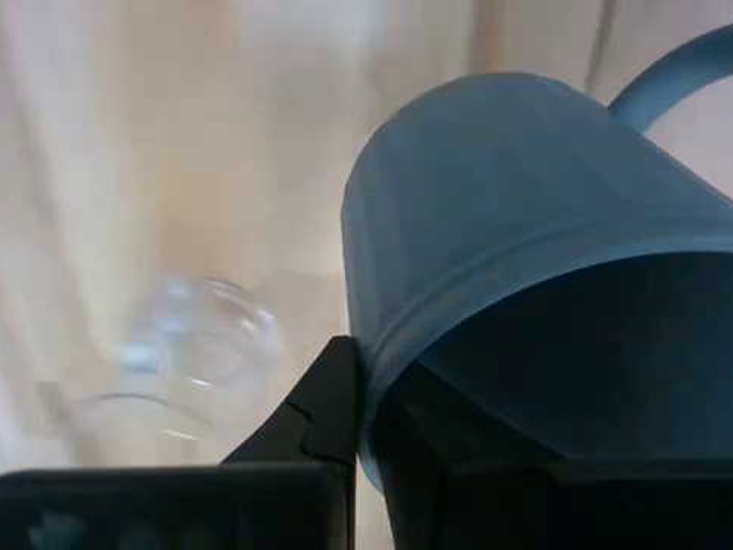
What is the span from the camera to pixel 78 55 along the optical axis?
18.6 cm

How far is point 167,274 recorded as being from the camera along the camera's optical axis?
0.234 metres

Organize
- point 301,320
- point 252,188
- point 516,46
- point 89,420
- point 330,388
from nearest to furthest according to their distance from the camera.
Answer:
point 330,388, point 516,46, point 252,188, point 301,320, point 89,420

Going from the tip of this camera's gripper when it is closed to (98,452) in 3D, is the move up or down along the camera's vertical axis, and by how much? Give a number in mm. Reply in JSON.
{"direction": "down", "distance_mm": 94}

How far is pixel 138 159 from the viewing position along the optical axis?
207 mm

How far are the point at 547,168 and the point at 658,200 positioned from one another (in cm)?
1.8

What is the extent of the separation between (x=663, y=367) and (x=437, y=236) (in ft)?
0.241

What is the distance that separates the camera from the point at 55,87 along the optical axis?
7.57 inches

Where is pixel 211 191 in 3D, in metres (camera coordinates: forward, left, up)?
(0.213, 0.068, 0.037)

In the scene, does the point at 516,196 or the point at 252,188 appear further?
the point at 252,188

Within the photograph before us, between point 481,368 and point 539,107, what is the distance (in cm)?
6.7

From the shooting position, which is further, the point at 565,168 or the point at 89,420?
the point at 89,420

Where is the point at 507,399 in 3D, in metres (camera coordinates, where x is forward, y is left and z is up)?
(0.134, -0.037, -0.033)

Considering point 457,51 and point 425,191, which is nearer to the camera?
point 425,191

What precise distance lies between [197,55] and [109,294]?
0.415 feet

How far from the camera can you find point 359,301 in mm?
101

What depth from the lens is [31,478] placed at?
0.105ft

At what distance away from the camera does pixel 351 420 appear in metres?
0.069

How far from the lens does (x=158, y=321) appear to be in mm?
247

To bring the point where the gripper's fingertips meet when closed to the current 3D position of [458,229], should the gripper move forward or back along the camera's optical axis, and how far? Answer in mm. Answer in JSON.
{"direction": "back", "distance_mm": 24}

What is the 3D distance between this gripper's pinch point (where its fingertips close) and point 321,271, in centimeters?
12.5

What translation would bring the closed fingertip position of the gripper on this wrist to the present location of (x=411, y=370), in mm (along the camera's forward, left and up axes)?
(-23, -7, 1)

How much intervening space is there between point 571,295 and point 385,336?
79mm

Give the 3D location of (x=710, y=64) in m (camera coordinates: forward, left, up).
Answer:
(0.118, -0.077, 0.047)

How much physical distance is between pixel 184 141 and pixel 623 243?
180 mm

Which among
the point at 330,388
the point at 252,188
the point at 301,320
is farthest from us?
the point at 301,320

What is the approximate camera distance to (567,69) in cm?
18.8
